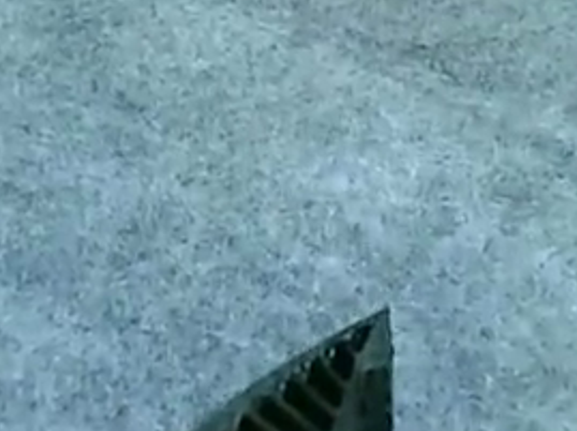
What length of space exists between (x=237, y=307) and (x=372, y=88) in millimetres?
57

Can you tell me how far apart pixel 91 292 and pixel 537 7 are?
115mm

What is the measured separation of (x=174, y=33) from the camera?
0.228 metres

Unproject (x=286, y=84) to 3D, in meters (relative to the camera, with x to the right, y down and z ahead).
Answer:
(0.000, -0.029, 0.216)

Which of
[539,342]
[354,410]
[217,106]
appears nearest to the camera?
[354,410]

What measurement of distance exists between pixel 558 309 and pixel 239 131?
0.078 m

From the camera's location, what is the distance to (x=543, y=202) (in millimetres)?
191

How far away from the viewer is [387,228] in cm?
19.4

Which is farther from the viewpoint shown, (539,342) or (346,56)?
(346,56)

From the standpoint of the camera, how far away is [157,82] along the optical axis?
0.222m

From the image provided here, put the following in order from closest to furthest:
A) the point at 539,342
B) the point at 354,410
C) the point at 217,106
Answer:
the point at 354,410 → the point at 539,342 → the point at 217,106

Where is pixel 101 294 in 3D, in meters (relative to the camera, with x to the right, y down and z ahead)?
(-0.036, 0.015, 0.198)

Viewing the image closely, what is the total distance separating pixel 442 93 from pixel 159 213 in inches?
2.55

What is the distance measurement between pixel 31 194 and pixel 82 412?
5.1 cm

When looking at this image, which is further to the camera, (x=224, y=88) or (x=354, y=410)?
(x=224, y=88)

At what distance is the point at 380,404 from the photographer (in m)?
0.128

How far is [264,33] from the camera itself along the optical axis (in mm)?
224

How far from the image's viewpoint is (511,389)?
174 mm

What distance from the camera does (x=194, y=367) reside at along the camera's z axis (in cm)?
18.7

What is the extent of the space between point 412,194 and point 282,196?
0.027 m

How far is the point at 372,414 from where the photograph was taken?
0.125 metres

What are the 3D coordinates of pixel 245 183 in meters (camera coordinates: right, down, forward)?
(-0.009, -0.007, 0.205)

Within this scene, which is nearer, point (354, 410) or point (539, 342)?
point (354, 410)
